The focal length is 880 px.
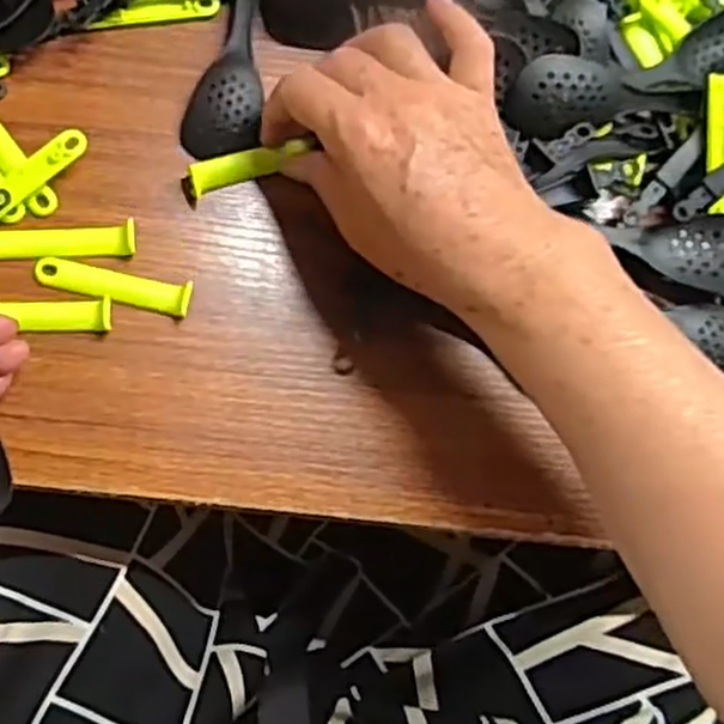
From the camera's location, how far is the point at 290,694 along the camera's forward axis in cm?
44.1

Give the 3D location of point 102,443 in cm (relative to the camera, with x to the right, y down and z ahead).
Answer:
(-12.2, 3.8, 39.8)

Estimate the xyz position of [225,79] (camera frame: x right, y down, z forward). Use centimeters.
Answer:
(-7.0, -14.4, 43.4)

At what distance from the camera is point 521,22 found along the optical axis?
47.0 cm

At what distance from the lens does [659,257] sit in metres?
0.47

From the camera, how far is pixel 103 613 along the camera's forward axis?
45.3cm

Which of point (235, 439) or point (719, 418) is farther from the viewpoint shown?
point (235, 439)

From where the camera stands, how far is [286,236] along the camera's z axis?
445 millimetres

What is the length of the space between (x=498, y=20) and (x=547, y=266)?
161 millimetres

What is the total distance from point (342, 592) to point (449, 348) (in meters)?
0.19

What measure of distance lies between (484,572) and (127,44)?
36.0cm

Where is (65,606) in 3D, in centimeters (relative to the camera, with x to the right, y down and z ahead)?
(-15.8, 12.8, 45.0)

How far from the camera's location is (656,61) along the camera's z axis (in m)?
0.50

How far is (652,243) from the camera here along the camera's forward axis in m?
0.47

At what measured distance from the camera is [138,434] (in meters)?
0.40

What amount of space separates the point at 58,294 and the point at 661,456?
10.35 inches

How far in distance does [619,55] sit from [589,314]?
20.4cm

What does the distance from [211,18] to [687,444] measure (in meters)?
0.30

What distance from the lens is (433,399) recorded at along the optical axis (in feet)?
1.46

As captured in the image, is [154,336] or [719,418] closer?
[719,418]
